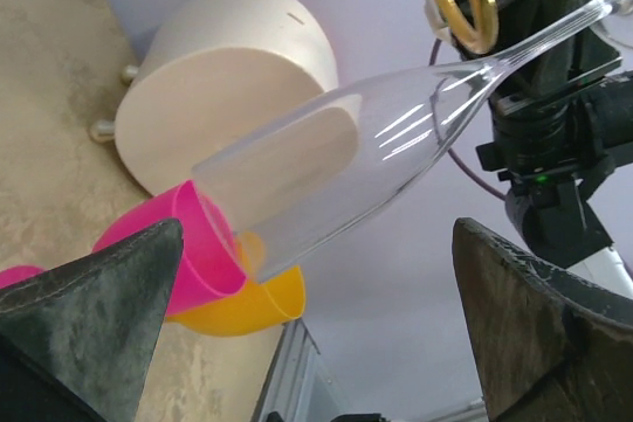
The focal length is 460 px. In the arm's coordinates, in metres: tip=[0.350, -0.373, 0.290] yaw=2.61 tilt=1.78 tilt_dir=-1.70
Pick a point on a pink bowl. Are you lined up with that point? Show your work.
Pink bowl: at (210, 265)
Spot straight below the gripper: left of the picture
Error right in the picture ~ 0.065 m
Error up in the picture ~ 0.147 m
Picture right, in the arm's axes = (cos(yaw), sin(yaw)) = (cos(2.61), sin(2.61)) = (-0.862, 0.507)
Picture up, in the arm's axes = (-sin(yaw), cos(yaw)) = (-0.507, -0.862)
Move = error right * picture right + error up * picture up = 0.065 * (-0.862, 0.507) + 0.147 * (-0.507, -0.862) = (-0.131, -0.094) m
Target = tip + move = (0.350, -0.373) + (-0.131, -0.094) = (0.219, -0.467) m
Distance to move = sqrt((-0.131)**2 + (-0.094)**2) = 0.161 m
Lined up (within 0.02 m)? 0.161 >= 0.02, so no
